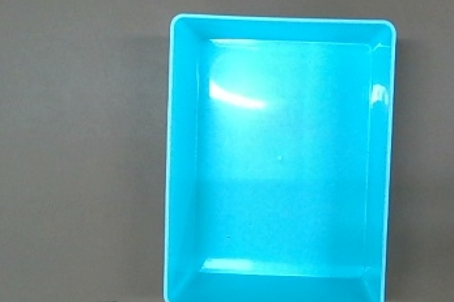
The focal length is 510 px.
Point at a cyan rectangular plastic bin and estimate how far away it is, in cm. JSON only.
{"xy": [278, 140], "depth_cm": 64.6}
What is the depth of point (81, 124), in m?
0.64
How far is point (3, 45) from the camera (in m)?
0.64
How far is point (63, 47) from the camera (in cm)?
64.0
